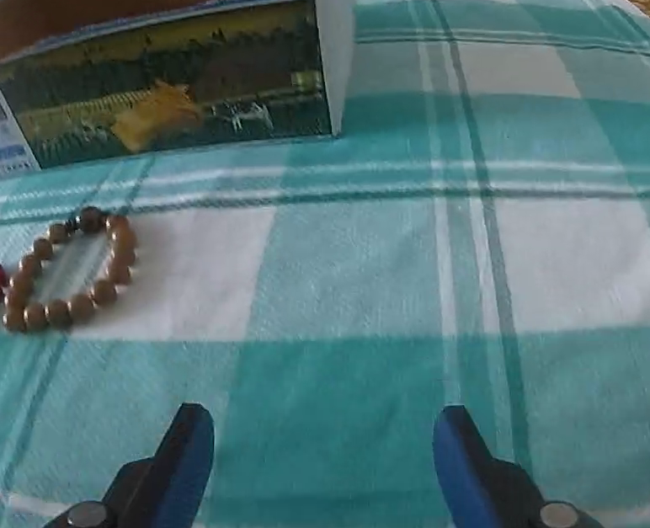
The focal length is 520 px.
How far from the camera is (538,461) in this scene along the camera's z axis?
5.71 inches

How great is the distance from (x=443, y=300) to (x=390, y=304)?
0.020 m

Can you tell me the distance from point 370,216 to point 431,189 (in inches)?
1.34

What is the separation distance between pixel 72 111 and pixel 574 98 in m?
0.300

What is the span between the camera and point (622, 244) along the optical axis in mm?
202

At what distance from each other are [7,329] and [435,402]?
0.599 feet

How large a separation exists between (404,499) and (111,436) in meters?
0.103

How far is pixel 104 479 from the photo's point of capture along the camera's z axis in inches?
6.08

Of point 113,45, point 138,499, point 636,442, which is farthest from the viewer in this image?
point 113,45

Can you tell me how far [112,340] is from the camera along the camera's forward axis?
0.196m

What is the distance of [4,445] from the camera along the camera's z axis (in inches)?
6.46

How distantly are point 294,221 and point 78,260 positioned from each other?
0.106 metres

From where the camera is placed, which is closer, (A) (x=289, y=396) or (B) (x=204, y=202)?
(A) (x=289, y=396)

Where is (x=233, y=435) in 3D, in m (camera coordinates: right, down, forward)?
(-0.030, 0.057, 0.164)

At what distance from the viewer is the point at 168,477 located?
0.087m

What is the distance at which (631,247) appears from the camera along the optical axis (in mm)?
200

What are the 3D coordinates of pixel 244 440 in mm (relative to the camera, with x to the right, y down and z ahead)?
(-26, 58, 162)

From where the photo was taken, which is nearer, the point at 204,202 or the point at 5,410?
the point at 5,410

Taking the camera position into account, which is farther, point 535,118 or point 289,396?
point 535,118

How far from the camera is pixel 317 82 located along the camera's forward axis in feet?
0.816

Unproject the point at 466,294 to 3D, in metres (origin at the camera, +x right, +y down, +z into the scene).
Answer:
(0.054, 0.012, 0.194)

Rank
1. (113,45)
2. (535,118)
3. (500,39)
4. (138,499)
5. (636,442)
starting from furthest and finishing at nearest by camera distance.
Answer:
(500,39) > (535,118) > (113,45) > (636,442) > (138,499)

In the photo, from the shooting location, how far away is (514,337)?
17.8 cm
